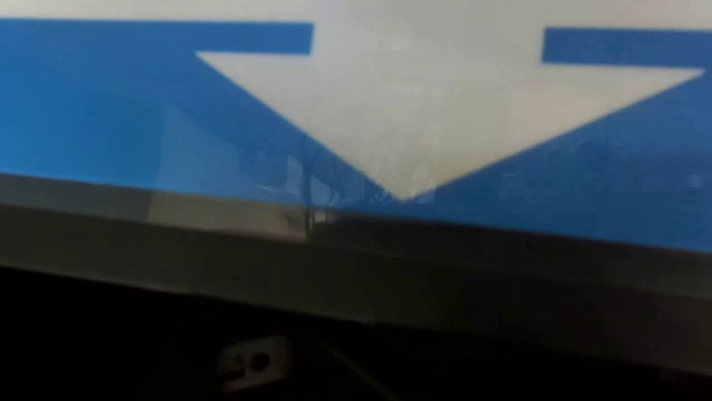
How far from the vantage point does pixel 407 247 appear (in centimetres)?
8.1

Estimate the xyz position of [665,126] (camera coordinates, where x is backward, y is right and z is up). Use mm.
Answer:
(-74, 56, 14)

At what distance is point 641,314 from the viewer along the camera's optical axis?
7.3cm

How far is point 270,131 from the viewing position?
0.287 ft

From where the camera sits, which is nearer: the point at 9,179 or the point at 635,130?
the point at 635,130

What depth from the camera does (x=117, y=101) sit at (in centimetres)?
9.5

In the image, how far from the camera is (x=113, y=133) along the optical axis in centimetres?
9.5

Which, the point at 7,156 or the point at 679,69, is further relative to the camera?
the point at 7,156

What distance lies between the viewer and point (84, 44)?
98mm

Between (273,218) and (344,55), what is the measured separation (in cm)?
3.7

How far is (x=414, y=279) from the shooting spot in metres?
0.081

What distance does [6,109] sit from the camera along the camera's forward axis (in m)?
0.101

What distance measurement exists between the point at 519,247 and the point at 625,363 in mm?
27

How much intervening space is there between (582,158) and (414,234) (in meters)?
0.034

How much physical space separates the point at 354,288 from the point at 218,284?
0.030m

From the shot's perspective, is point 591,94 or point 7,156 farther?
point 7,156

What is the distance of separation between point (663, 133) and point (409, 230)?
1.93 inches

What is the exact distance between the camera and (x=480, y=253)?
78mm

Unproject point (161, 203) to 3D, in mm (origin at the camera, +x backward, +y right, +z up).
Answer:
(-91, -44, 0)

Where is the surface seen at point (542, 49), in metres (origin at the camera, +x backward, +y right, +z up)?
(-0.079, 0.036, 0.030)
